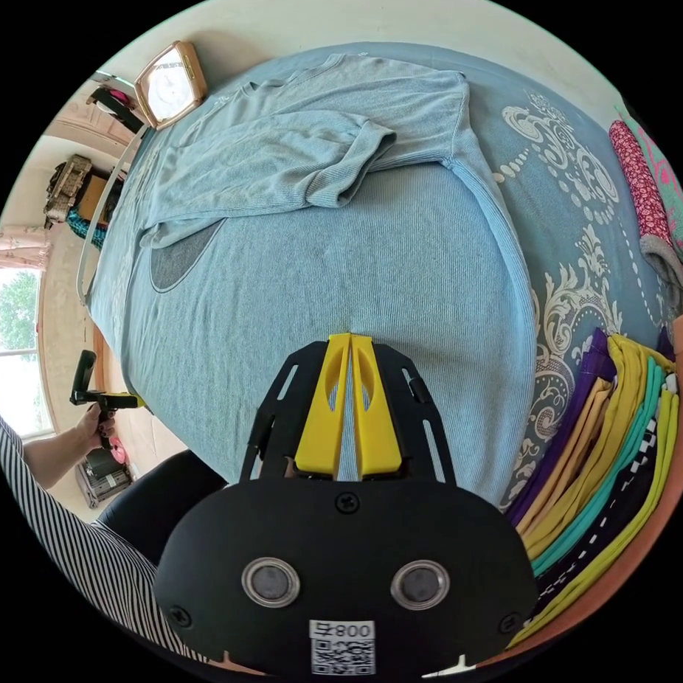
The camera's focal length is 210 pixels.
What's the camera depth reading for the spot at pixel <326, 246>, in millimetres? 217 millimetres
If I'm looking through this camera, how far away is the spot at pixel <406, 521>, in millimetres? 40 millimetres
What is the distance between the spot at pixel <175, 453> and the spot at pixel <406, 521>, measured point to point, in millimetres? 506 millimetres
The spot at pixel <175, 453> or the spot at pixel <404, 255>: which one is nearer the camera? the spot at pixel <404, 255>
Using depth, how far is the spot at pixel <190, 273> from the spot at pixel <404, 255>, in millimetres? 330 millimetres
